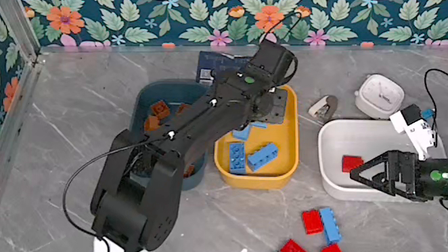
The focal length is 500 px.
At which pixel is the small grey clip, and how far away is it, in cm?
(323, 108), 108.7 cm
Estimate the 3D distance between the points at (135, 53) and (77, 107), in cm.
20.0
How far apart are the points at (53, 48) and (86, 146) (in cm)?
34.9
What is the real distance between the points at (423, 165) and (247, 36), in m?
0.60
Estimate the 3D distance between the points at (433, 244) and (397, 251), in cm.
7.1
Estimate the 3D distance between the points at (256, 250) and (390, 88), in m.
0.47
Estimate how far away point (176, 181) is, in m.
0.58
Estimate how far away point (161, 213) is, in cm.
58.0
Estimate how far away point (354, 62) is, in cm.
119.7
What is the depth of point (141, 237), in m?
0.58
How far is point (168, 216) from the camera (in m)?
0.60
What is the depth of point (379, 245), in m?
0.91
